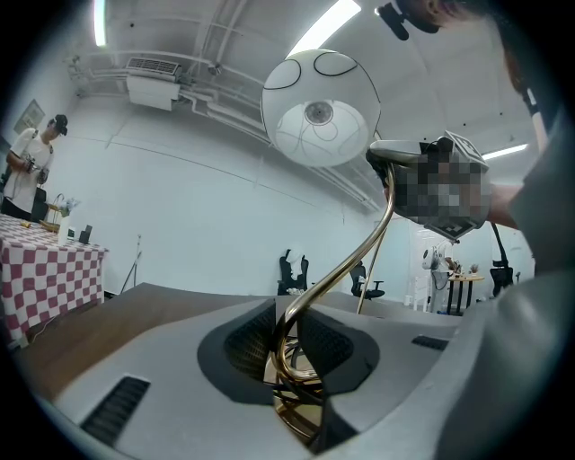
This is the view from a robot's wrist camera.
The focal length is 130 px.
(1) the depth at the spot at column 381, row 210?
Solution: 377.5 centimetres.
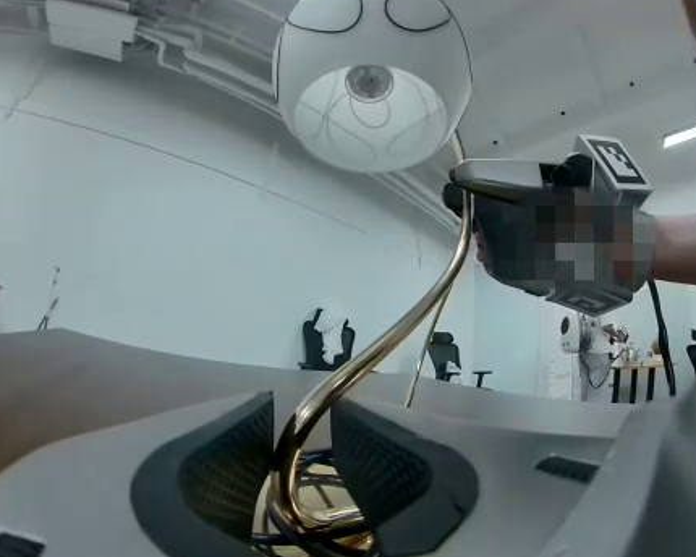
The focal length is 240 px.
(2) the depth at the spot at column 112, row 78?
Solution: 118.0 centimetres.
